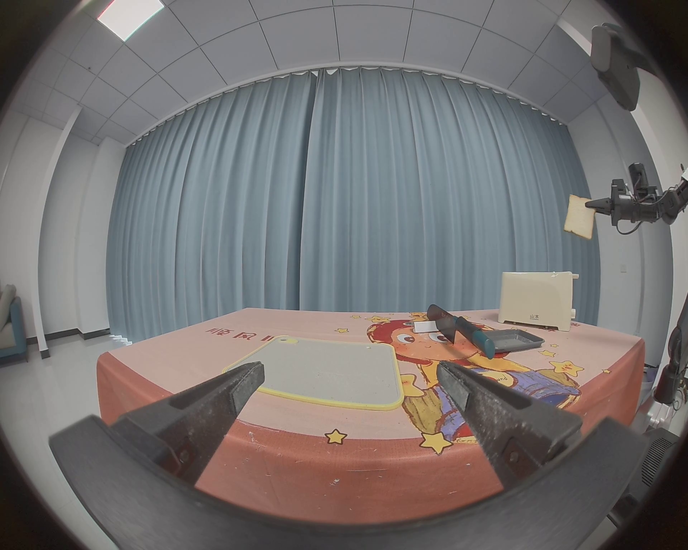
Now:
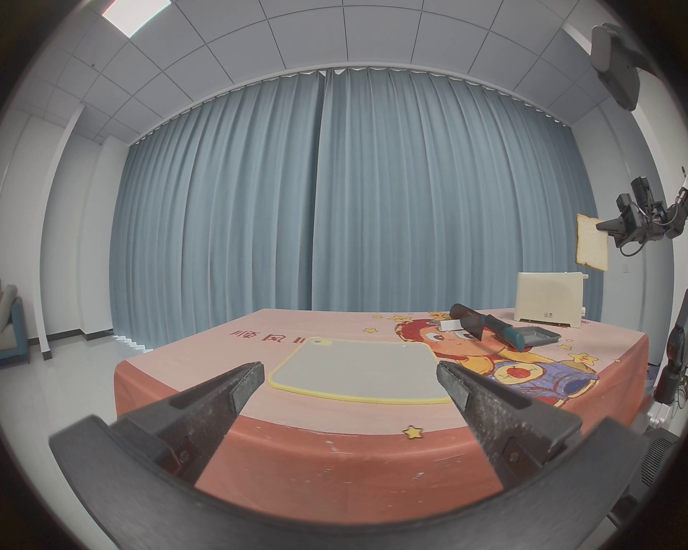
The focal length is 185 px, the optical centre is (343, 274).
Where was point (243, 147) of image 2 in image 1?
[235, 148]
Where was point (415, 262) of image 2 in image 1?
[403, 262]
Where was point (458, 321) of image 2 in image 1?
[434, 323]
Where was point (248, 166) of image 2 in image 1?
[239, 167]
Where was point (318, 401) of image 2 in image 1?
[260, 395]
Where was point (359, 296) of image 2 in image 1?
[348, 296]
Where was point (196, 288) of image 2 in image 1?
[189, 288]
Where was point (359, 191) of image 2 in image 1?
[348, 191]
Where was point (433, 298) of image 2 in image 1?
[422, 298]
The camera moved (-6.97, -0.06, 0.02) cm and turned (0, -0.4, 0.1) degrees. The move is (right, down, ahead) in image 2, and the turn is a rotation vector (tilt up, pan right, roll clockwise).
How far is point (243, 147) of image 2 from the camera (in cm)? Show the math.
Same point in image 1: (235, 148)
Lens distortion: too large to triangulate
Estimated depth: about 122.7 cm
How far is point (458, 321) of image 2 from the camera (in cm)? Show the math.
Same point in image 1: (434, 323)
Lens distortion: too large to triangulate
Estimated depth: about 43.2 cm
